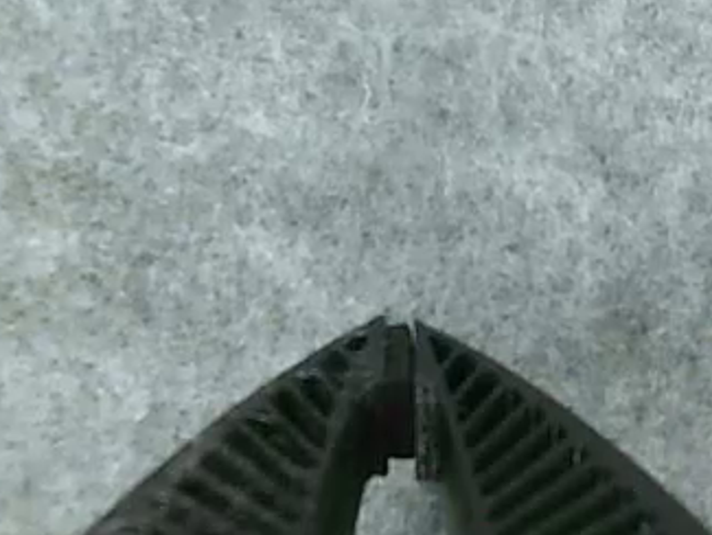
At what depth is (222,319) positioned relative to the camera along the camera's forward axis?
143 mm

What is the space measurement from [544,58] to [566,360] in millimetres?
44

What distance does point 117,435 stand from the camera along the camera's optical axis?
0.472 feet

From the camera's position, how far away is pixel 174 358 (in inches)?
5.66

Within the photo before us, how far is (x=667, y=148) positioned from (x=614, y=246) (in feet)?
0.055

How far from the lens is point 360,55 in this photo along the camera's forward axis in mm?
143

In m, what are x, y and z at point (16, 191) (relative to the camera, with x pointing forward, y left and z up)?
(0.145, 0.047, 0.011)

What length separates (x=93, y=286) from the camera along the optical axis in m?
0.144

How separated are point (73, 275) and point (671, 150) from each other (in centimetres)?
8.7

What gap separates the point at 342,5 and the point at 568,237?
47mm

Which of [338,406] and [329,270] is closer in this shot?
[338,406]

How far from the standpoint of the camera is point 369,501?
142 millimetres

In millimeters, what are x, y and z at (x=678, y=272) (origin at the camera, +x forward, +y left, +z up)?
(141, -47, -1)

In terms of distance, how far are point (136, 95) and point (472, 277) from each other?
2.12 inches

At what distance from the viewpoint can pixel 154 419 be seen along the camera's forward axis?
144 millimetres

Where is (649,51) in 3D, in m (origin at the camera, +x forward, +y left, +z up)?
(0.142, -0.043, 0.032)

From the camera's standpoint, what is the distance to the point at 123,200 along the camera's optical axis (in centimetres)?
14.4

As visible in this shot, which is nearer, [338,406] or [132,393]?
[338,406]

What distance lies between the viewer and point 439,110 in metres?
0.142

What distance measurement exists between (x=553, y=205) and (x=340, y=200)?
0.101 ft

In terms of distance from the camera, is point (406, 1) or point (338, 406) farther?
point (406, 1)
